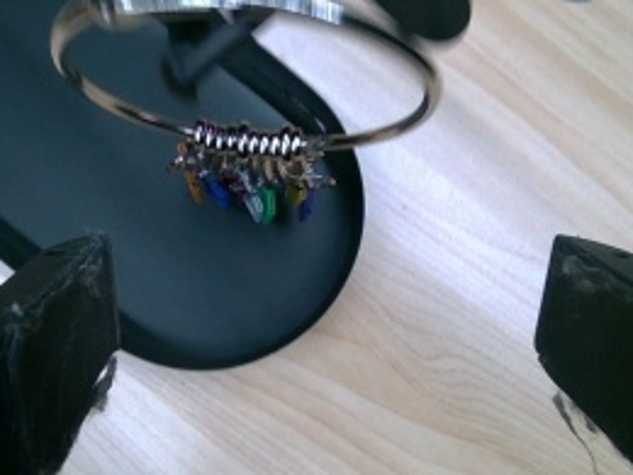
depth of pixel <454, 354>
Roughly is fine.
Depth: 29 centimeters.
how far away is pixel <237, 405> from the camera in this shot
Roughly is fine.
27 centimeters, roughly.
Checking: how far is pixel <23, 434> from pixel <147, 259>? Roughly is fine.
The distance is about 22 centimeters.
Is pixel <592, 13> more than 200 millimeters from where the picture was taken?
Yes.
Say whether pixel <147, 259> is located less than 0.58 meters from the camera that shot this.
Yes.
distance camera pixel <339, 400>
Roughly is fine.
Depth: 28 centimeters.
